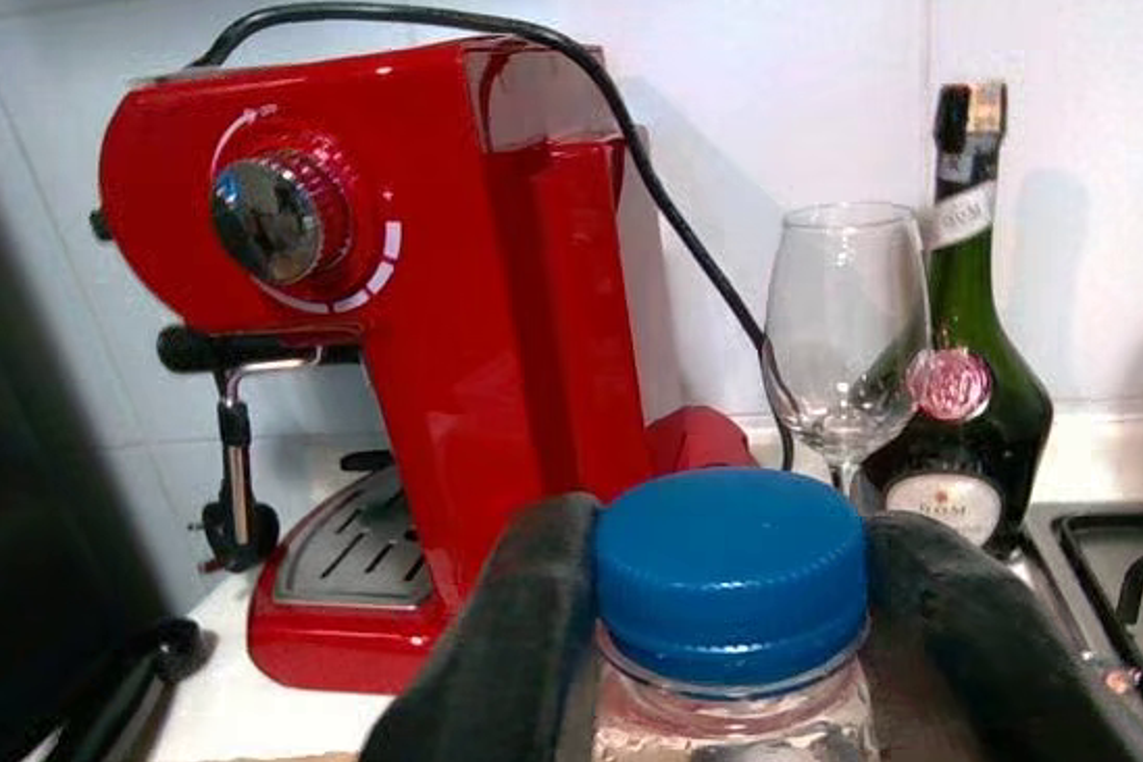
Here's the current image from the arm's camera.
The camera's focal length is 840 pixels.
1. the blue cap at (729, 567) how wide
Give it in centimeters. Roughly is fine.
3
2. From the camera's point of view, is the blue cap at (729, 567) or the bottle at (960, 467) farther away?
bottle
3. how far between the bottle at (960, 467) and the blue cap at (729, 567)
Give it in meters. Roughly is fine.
0.36
